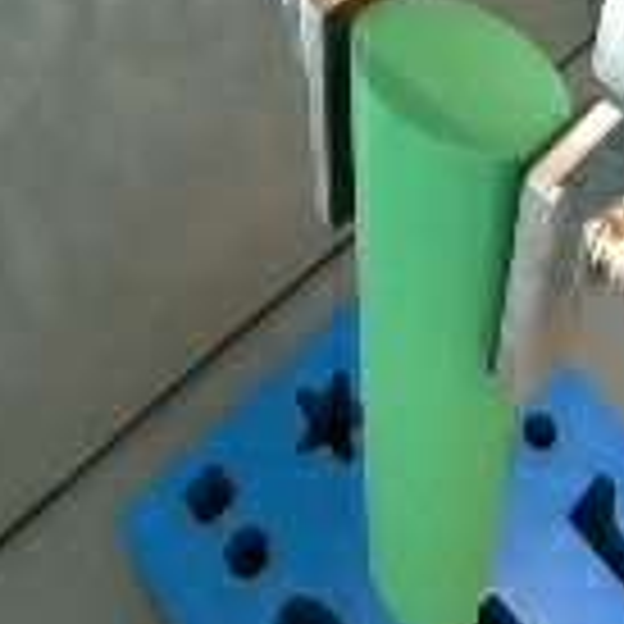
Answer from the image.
Operator: Give me the depth of the spot at column 11, row 512.
a) 42.6 cm b) 88.3 cm c) 379.1 cm d) 183.0 cm
Robot: a) 42.6 cm
Operator: Quick one: depth of the spot at column 453, row 207?
a) 8.1 cm b) 5.4 cm c) 12.2 cm d) 3.6 cm
Robot: c) 12.2 cm
Operator: Quick one: the tall bright green peg at column 430, row 371 nearer the lens than the spot at column 243, row 416?
a) Yes b) No
Robot: a) Yes
Operator: How far are the spot at column 562, row 430 and the tall bright green peg at column 430, row 371 from each other?
a) 91.3 cm b) 25.4 cm c) 13.4 cm d) 48.2 cm
Robot: b) 25.4 cm
Operator: Need the farther of the spot at column 129, row 562 and the spot at column 207, row 585 from the camera.
a) the spot at column 129, row 562 b) the spot at column 207, row 585
Robot: a) the spot at column 129, row 562
Operator: Looking at this photo, what's the depth of the spot at column 562, row 430?
a) 63.0 cm b) 37.2 cm
Robot: b) 37.2 cm
